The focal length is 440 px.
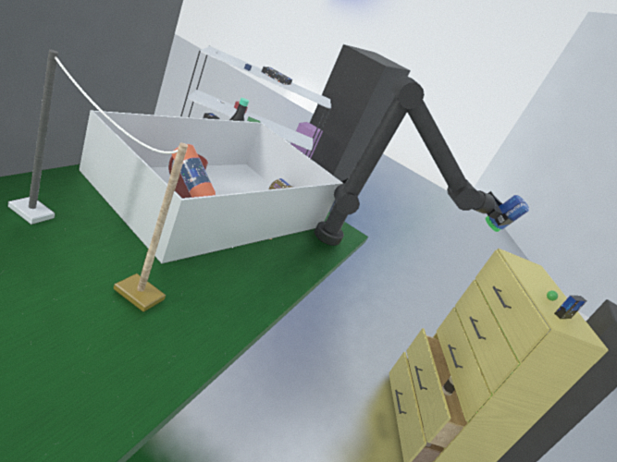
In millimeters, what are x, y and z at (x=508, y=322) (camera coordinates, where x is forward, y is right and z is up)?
(1612, 741, -341)

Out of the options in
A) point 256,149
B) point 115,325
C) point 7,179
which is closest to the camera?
point 115,325

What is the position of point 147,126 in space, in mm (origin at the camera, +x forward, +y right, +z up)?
(1224, -446, 292)

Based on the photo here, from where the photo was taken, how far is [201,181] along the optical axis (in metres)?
1.110

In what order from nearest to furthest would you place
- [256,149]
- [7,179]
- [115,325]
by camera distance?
[115,325]
[7,179]
[256,149]

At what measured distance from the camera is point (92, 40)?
4.602 feet

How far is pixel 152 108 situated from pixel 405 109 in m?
1.106

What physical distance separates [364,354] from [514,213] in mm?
1203

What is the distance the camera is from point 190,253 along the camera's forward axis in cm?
104.1

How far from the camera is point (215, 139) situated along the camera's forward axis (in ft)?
4.711

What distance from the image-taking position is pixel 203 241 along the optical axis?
104.8 cm

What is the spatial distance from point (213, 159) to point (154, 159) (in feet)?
0.724

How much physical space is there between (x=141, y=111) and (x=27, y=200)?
2.949 ft

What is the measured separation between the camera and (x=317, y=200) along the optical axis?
1.325 m

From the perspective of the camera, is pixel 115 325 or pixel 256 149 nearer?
pixel 115 325

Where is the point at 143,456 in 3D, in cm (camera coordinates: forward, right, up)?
(143.5, -52.8, -72.6)

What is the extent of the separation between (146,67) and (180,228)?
974 millimetres

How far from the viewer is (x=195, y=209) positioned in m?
0.960

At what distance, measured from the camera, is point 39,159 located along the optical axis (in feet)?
2.923

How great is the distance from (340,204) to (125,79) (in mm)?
943

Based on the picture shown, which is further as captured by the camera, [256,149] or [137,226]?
[256,149]

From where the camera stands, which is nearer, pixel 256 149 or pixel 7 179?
pixel 7 179

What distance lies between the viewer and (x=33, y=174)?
0.906m
